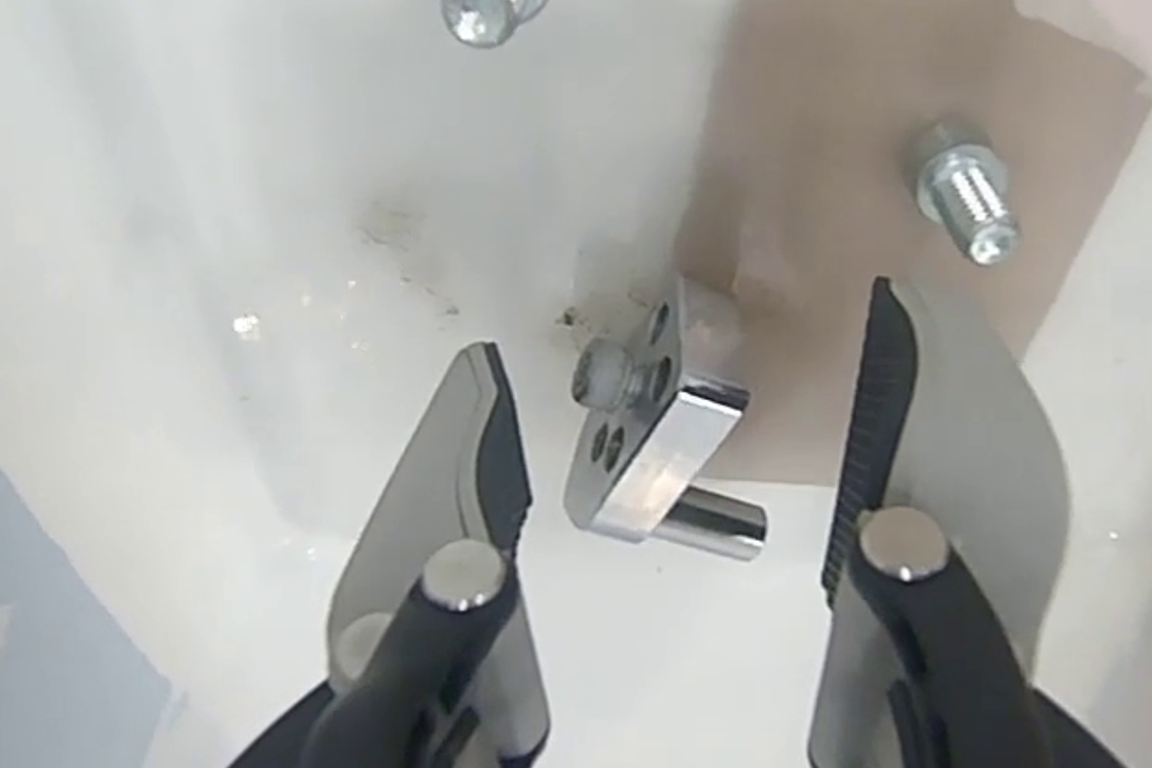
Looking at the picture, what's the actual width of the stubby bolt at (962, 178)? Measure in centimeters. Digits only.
1.2
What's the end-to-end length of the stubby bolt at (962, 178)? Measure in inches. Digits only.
0.8
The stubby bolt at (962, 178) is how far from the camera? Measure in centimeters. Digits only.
12.2
